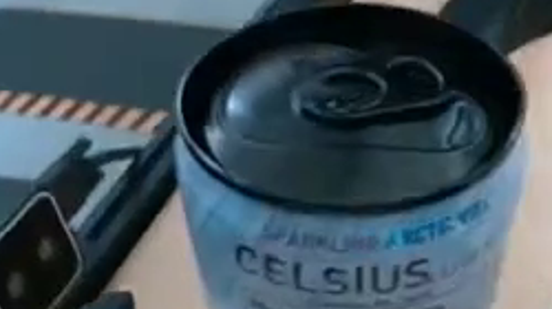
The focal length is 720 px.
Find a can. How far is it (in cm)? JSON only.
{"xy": [343, 294], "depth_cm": 10.4}
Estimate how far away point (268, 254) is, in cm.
10.3
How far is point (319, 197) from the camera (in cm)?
9.7
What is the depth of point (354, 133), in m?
0.107
